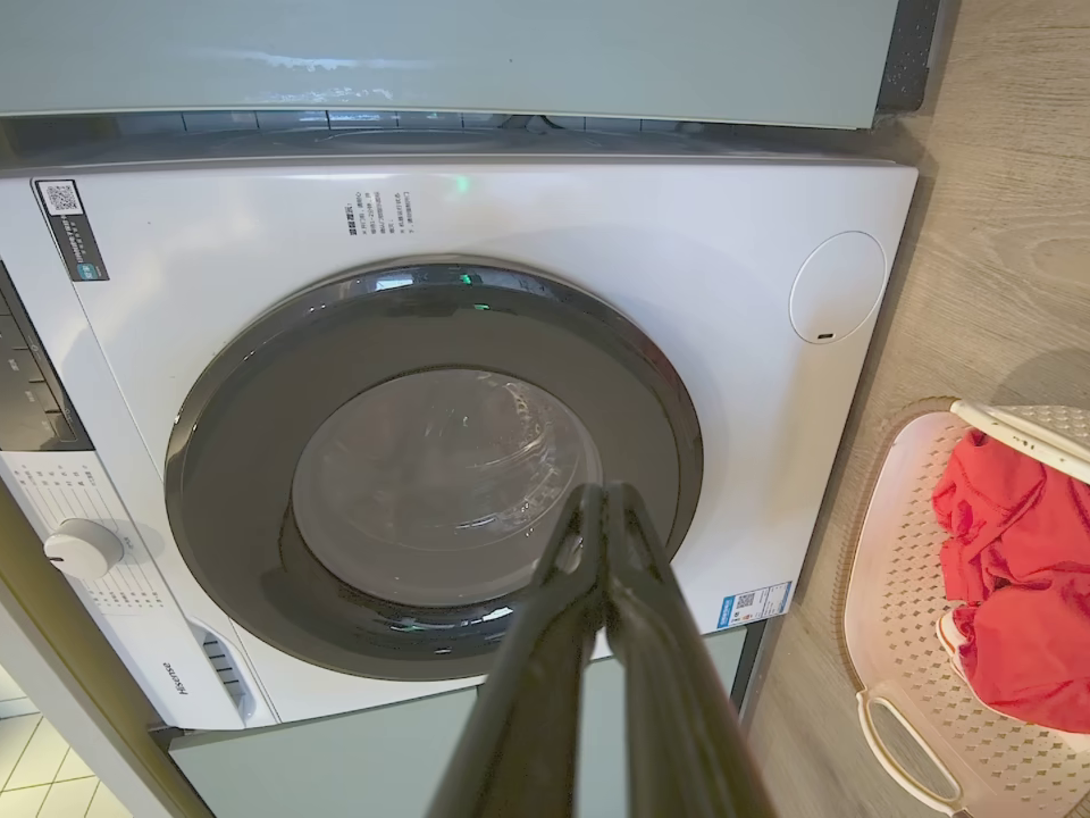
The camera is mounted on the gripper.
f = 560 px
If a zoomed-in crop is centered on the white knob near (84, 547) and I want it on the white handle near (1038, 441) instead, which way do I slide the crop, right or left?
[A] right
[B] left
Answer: A
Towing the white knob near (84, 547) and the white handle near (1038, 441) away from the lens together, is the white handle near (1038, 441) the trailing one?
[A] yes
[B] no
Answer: A
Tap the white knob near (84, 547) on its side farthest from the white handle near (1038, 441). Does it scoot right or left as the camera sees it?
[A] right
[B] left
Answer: A
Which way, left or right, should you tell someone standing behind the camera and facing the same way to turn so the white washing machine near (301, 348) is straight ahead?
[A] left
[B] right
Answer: A
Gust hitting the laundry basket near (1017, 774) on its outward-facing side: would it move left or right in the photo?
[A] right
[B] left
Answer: B
